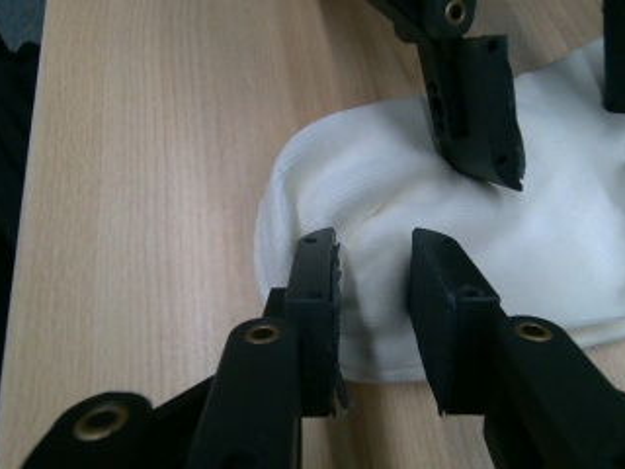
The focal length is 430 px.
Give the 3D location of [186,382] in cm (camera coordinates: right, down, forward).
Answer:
(-3.1, 3.7, 10.8)

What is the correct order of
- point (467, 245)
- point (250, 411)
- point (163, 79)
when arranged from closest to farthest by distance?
point (250, 411), point (467, 245), point (163, 79)

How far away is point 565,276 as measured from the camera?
94 millimetres

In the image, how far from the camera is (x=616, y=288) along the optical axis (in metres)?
0.092

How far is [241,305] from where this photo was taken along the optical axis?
115mm

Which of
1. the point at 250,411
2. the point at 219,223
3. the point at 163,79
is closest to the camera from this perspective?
the point at 250,411

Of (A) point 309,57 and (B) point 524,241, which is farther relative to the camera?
(A) point 309,57

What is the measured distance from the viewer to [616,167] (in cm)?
10.9

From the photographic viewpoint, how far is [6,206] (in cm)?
17.3

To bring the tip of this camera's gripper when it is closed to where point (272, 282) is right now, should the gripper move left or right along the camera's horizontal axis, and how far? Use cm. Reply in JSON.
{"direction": "left", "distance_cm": 2.5}

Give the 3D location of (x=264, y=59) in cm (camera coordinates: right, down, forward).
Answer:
(-1.6, -6.1, 14.8)

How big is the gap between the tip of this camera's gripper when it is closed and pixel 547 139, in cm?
5.9

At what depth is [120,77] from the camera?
14.6 centimetres

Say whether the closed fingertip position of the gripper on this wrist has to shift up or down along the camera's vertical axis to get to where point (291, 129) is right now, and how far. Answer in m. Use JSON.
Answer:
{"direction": "up", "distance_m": 0.040}

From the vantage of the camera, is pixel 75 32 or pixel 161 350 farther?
pixel 75 32

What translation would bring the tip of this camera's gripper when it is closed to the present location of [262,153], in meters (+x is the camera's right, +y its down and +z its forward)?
(-0.031, -0.032, 0.022)

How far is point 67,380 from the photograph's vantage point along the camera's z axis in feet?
0.356

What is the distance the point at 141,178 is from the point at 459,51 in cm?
9.6

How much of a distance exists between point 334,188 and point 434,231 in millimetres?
25

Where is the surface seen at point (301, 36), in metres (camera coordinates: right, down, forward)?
(-0.004, -0.071, 0.152)

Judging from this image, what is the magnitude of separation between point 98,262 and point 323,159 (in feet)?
0.226

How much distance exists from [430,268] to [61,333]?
0.095m

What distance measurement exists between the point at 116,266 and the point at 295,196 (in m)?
0.057

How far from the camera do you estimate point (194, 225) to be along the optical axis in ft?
0.408

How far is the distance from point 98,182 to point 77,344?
1.87 inches

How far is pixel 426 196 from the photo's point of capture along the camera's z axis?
104mm
